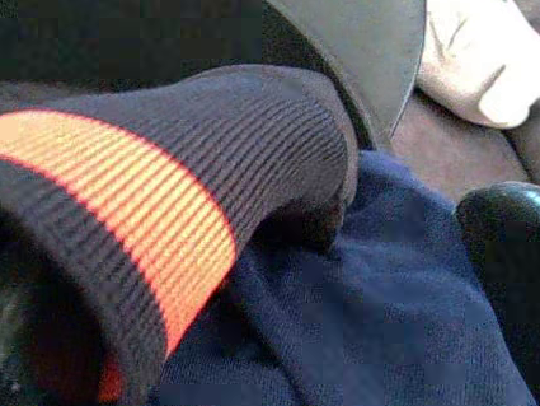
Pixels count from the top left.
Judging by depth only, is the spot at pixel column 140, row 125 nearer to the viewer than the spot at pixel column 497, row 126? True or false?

True.

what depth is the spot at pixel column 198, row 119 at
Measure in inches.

2.9

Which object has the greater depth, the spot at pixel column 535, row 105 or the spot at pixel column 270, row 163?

spot at pixel column 535, row 105

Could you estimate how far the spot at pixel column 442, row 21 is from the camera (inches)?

28.6

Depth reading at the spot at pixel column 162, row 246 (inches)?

2.4

